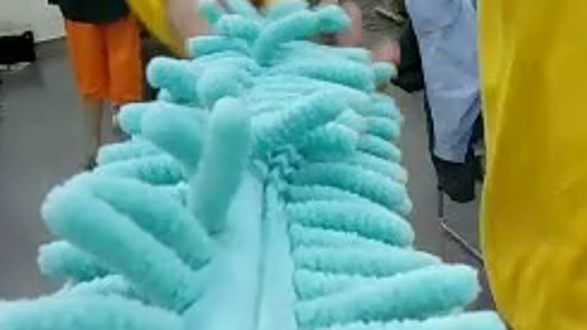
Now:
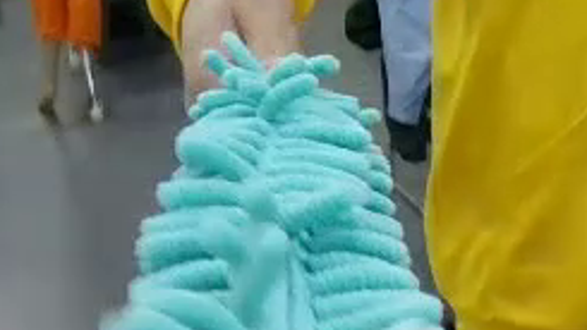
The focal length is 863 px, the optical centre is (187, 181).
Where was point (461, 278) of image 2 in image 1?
[520, 298]
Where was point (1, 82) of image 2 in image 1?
[45, 144]
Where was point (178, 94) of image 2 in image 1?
hidden
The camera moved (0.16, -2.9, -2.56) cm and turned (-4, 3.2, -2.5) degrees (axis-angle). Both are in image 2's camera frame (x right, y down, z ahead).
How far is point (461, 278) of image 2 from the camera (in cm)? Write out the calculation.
In image 1: (520, 298)
Lens distortion: too large to triangulate
Estimated depth ~ 76.0 cm
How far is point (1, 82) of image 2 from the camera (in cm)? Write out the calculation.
In image 1: (45, 144)
Lens distortion: small
Without the rotation = (45, 144) rotated by (4, -3.2, 2.5) degrees = (-3, 75)
Disparity in y = 75 - 82 = -7 px, too small to triangulate
Estimated depth ~ 478.1 cm
